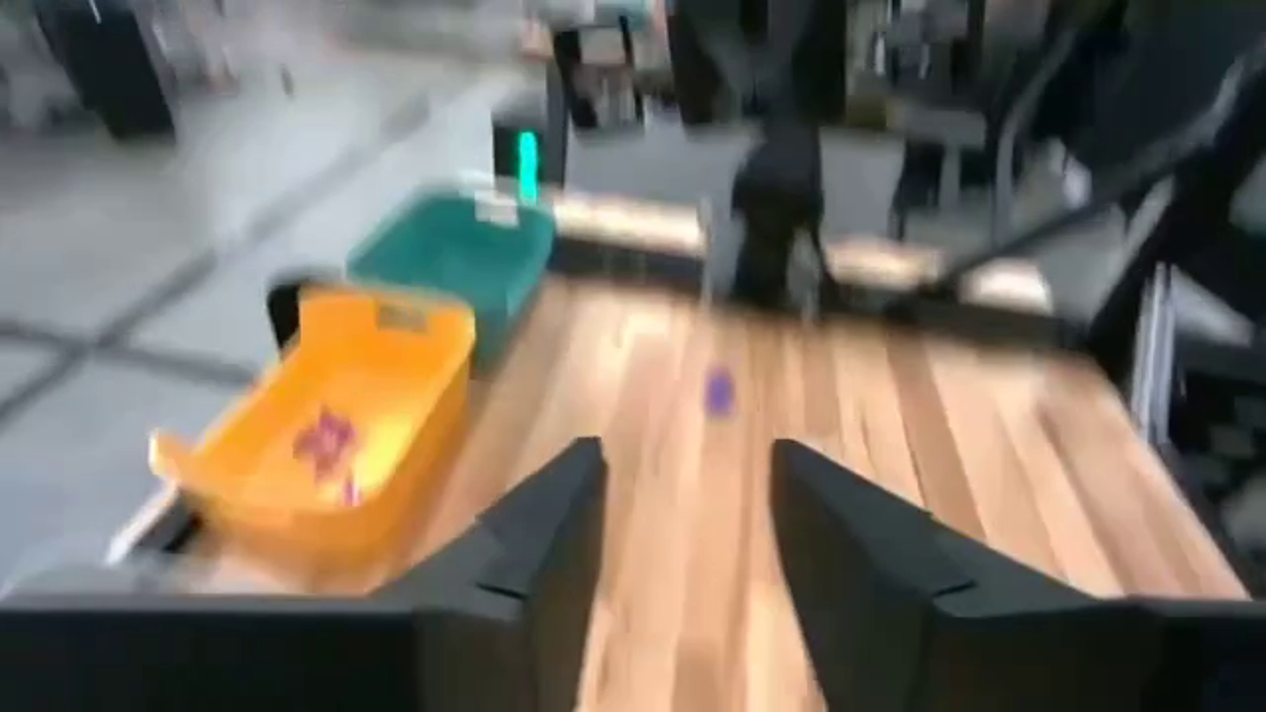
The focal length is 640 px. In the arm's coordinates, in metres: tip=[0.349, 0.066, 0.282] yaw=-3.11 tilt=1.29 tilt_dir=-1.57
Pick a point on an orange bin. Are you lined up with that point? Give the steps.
Orange bin: pixel (309, 475)
Going straight down, the gripper lands: below the image
Gap right in the image ≈ -0.225 m
Gap up in the image ≈ 0.240 m
Image right, in the arm's axes = (cos(yaw), sin(yaw)) = (cos(-3.11), sin(-3.11)) = (-1.000, -0.032)
Image up, in the arm's axes = (-sin(yaw), cos(yaw)) = (0.032, -1.000)
Move = gap right * image right + gap up * image up = -0.225 * (-1.000, -0.032) + 0.240 * (0.032, -1.000) = (0.233, -0.233) m
New position = tip + move = (0.349, 0.066) + (0.233, -0.233) = (0.582, -0.167) m
Length of the move = sqrt(0.233^2 + (-0.233)^2) = 0.330 m
Lined up (within 0.02 m)? 0.330 >= 0.02, so no
